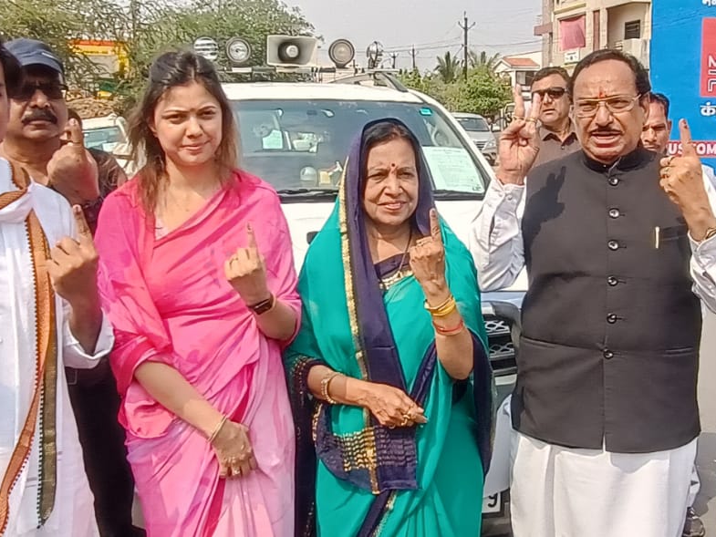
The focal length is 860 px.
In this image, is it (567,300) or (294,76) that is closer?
(567,300)

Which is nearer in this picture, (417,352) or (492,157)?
(417,352)

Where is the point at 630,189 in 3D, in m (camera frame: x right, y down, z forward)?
(0.75, -0.22, 2.37)

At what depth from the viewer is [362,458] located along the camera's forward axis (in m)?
2.44

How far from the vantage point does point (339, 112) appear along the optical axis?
466 cm

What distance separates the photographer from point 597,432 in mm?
2353

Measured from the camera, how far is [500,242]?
2.47 meters

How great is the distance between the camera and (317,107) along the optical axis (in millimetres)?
4657

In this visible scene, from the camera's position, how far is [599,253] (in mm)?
2343

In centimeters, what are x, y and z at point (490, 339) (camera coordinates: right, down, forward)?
(51, 27, 331)

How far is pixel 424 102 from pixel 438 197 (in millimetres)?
963

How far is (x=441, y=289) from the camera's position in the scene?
7.29 feet

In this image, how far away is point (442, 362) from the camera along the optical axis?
2.38 meters

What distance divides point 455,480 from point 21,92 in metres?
1.80

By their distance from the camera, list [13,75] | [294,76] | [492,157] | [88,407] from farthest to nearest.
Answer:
[492,157]
[294,76]
[88,407]
[13,75]

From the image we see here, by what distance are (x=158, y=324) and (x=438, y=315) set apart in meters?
0.75

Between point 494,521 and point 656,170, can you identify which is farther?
point 494,521

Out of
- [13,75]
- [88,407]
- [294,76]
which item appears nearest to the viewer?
[13,75]

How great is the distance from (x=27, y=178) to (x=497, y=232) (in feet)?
4.13

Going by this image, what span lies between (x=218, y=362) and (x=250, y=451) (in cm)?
26

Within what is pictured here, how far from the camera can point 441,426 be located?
2.45 meters

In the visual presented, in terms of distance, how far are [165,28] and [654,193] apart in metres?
24.7

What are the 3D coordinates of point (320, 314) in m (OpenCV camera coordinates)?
(-0.11, 0.13, 2.48)
